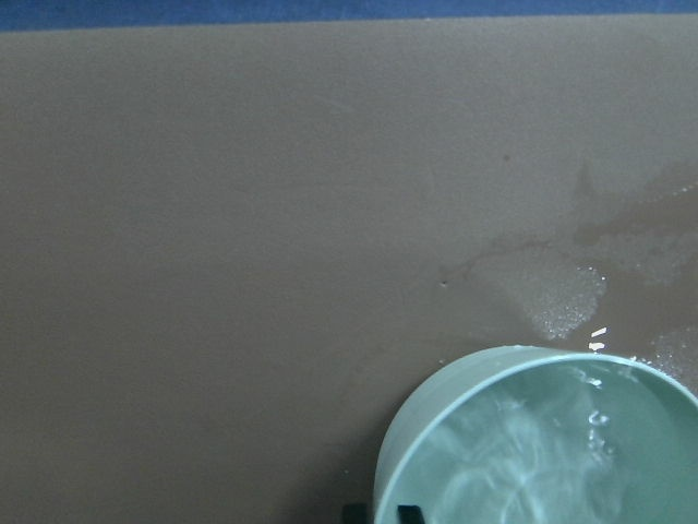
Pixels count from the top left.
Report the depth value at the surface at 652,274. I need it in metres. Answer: Roughly 0.198 m.
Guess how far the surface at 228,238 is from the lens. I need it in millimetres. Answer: The depth is 171 mm.
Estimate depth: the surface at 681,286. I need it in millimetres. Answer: 201 mm, roughly.
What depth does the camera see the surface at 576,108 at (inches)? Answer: 7.3 in or so.
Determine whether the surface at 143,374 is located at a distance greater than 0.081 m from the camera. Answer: Yes.
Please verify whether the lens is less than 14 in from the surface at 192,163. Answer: Yes.
